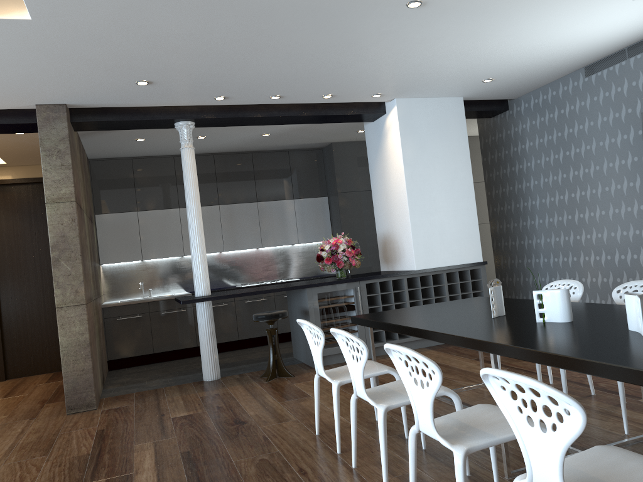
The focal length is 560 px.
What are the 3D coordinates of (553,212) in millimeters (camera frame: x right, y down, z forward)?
(2866, -353, 6879)

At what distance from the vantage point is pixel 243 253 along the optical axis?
9003mm

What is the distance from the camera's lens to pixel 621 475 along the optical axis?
1.75 metres

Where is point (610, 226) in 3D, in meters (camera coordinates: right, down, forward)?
(3.16, -0.16, 6.09)

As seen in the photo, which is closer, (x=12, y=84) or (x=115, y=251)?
(x=12, y=84)

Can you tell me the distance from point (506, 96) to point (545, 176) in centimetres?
115

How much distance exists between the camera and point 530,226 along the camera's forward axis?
7.31m

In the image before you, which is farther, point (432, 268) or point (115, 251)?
point (115, 251)

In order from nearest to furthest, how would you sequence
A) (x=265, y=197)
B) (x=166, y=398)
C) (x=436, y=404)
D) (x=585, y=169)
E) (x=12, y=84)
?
(x=436, y=404) < (x=12, y=84) < (x=166, y=398) < (x=585, y=169) < (x=265, y=197)

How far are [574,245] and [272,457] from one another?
15.5ft

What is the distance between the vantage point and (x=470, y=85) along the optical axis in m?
6.44

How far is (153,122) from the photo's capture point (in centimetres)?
612

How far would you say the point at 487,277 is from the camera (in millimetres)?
9511

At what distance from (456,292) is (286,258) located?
3285mm

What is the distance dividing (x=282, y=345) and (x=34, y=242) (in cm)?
388

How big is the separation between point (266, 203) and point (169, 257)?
1701 mm

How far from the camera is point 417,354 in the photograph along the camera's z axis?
2152mm

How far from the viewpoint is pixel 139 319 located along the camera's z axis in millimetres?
7698

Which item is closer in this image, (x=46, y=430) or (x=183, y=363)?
(x=46, y=430)

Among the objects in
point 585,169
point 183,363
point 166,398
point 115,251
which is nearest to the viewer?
point 166,398

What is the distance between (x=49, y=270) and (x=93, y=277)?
6.17 ft

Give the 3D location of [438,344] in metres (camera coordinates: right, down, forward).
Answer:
(1.42, 1.25, 6.74)

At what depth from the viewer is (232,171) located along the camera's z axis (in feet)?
28.4
